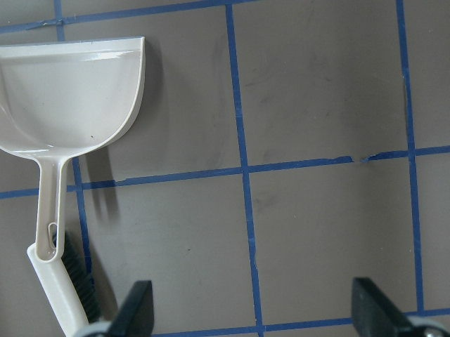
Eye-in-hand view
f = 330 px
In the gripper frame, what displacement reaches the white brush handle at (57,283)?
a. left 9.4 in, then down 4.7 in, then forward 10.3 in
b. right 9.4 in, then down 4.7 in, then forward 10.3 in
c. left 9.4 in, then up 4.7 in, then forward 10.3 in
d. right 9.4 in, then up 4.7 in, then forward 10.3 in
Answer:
a. left 9.4 in, then down 4.7 in, then forward 10.3 in
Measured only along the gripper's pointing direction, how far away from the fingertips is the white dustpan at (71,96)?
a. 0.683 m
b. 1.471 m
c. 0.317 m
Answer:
c. 0.317 m
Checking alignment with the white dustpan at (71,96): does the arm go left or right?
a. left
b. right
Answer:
a. left
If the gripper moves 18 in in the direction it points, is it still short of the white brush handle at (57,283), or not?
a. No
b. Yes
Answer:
a. No
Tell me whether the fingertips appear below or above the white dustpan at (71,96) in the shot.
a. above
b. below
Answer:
b. below
